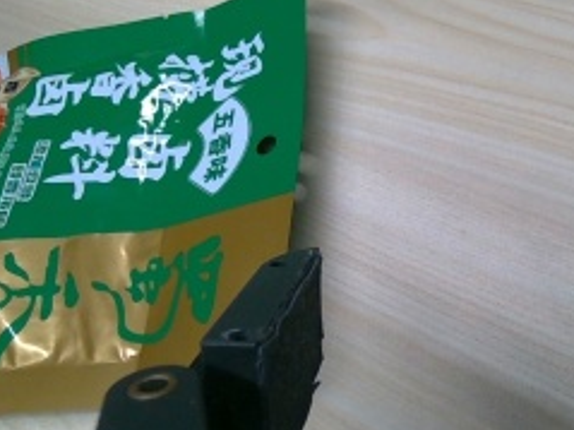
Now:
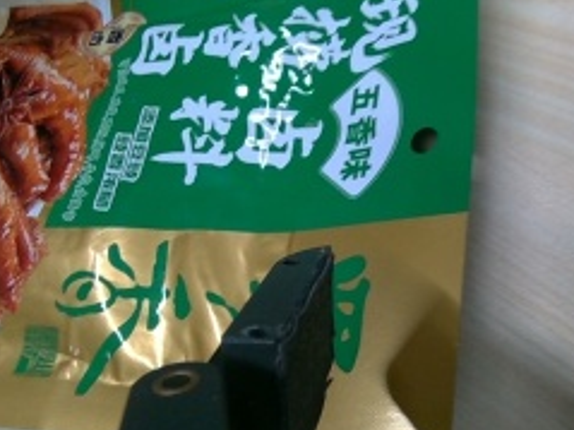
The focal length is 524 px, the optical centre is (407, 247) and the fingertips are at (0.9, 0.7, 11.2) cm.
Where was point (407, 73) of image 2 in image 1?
[255, 98]
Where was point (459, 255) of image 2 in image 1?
[286, 224]
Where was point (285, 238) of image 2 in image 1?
[160, 233]
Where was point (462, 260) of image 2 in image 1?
[288, 227]
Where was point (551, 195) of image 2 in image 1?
[370, 178]
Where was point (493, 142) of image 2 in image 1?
[326, 144]
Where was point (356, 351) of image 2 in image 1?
[211, 309]
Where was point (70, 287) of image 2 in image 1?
out of view
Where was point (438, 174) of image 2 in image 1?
[274, 168]
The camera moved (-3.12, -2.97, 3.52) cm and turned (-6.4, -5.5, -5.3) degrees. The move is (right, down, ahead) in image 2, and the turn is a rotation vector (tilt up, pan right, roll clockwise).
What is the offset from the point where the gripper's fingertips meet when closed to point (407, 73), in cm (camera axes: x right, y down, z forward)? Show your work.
In image 1: (255, 98)
Lens distortion: small
Without the rotation = (255, 98) rotated by (6.4, 5.5, 5.3) degrees = (321, 25)
Parallax in x = 321 - 407 = -86 px
Pixels from centre = 321 - 407 = -86 px
Depth = (focal length * move right - pixels from centre * move ahead) / parallax = (524 * (-3.12) - (-86) * 3.52) / (-86) = (-1634.88 - (-302.72)) / (-86) = -1332.16 / (-86) = 15.5 cm
Right of the camera = (x - centre x) * depth / focal length = (407 - 407) * 15.5 / 524 = 0.0 cm
Down from the camera = (y - centre y) * depth / focal length = (73 - 247) * 15.5 / 524 = -5.1 cm
From the fingertips = (right, down, depth) - fingertips = (0.0, -5.1, 15.5) - (0.9, 0.7, 11.2) = (-0.9, -5.8, 4.3) cm
Between the fingers? no
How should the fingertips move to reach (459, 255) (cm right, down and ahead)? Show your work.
In image 1: (286, 224)
Lens distortion: small
Without the rotation = (286, 224) rotated by (6.4, 5.5, 5.3) degrees = (342, 157)
Parallax in x = 342 - 459 = -117 px
Pixels from centre = 342 - 407 = -65 px
Depth = (focal length * move right - pixels from centre * move ahead) / parallax = (524 * (-3.12) - (-65) * 3.52) / (-117) = (-1634.88 - (-228.8)) / (-117) = -1406.08 / (-117) = 12.0 cm
Right of the camera = (x - centre x) * depth / focal length = (459 - 407) * 12.0 / 524 = 1.2 cm
Down from the camera = (y - centre y) * depth / focal length = (255 - 247) * 12.0 / 524 = 0.2 cm
From the fingertips = (right, down, depth) - fingertips = (1.2, 0.2, 12.0) - (0.9, 0.7, 11.2) = (0.3, -0.5, 0.8) cm
Between the fingers? maybe
